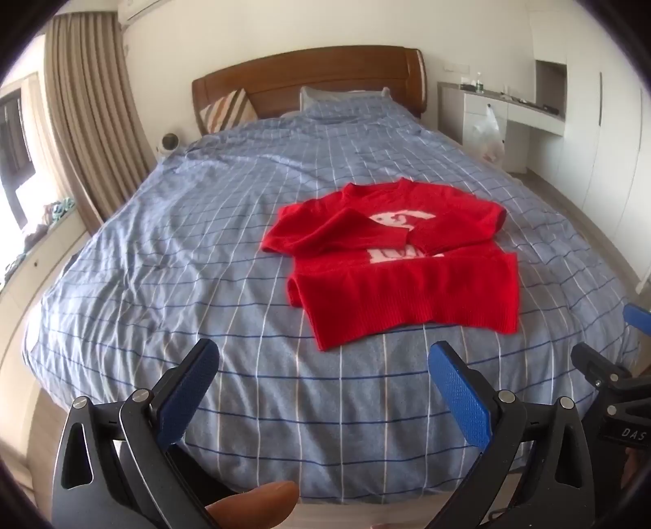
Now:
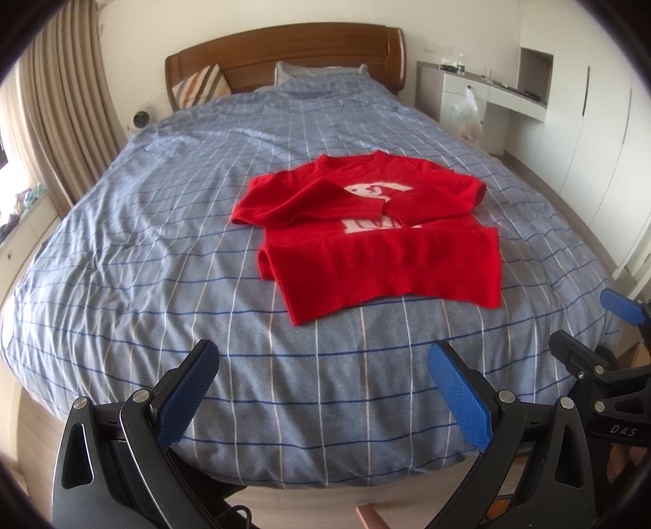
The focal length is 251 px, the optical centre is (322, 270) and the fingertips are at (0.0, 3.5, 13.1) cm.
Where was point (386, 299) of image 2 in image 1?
[408, 326]
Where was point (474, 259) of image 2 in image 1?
[493, 286]
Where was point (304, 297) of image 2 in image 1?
[330, 324]
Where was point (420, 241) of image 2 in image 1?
[441, 270]
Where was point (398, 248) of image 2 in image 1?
[420, 277]
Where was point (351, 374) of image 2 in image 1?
[372, 397]
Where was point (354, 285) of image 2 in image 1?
[378, 313]
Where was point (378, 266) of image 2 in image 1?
[400, 295]
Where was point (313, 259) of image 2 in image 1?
[339, 288]
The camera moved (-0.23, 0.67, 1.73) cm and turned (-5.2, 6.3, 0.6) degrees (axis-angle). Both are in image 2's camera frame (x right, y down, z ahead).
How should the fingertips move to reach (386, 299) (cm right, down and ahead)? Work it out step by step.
Same point in image 1: (408, 326)
Lens distortion: small
Corrected for the turn = (408, 326) rotated by (5.2, -6.3, -0.6) degrees = (378, 300)
Shift in x = 378 - 386 = -8 px, too small to triangulate
Estimated depth ~ 26.9 cm
Right of the camera ~ 7.1 cm
Down from the camera ~ 3.2 cm
From the fingertips = (right, down, depth) - fingertips = (7.1, 3.2, 26.9) - (0.0, 3.5, 13.1) = (7.1, -0.3, 13.8) cm
If I closed now, would that point be between the fingertips? no
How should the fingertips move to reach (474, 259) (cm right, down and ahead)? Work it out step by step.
Same point in image 1: (493, 286)
Lens distortion: too large to triangulate
Estimated depth ~ 29.0 cm
Right of the camera ~ 20.3 cm
Down from the camera ~ -1.4 cm
From the fingertips = (right, down, depth) - fingertips = (20.3, -1.4, 29.0) - (0.0, 3.5, 13.1) = (20.3, -4.9, 15.9) cm
If I closed now, would that point be between the fingertips? no
